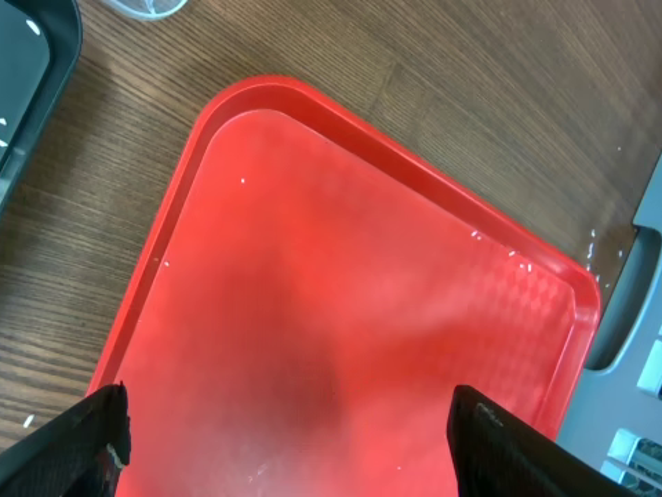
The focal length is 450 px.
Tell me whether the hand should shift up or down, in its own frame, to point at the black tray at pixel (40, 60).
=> up
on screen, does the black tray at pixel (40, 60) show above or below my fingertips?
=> above
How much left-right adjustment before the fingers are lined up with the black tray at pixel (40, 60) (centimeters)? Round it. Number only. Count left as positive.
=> 10
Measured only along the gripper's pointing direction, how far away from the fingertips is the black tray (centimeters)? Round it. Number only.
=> 13
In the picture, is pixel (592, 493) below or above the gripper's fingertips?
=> below
